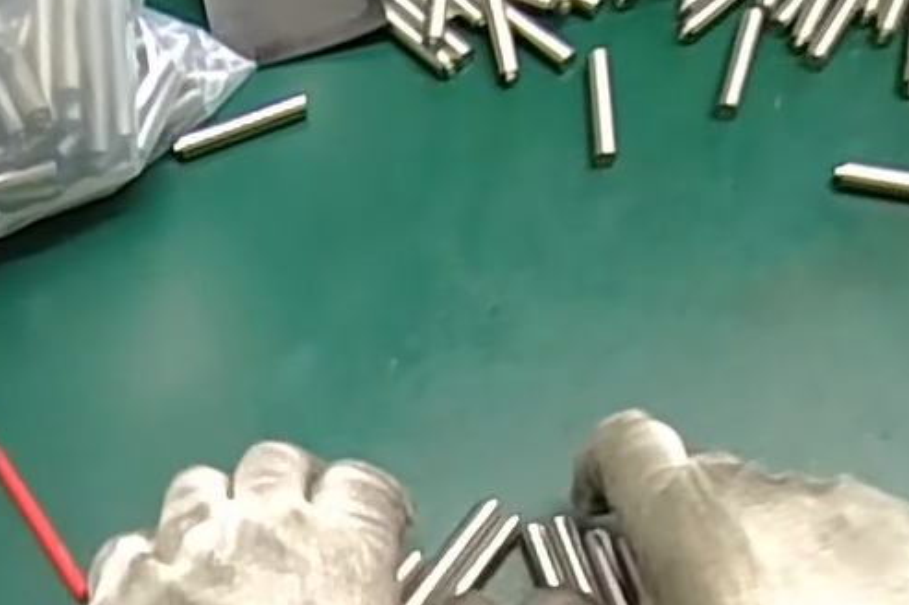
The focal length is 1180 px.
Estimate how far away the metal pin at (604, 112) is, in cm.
40.3
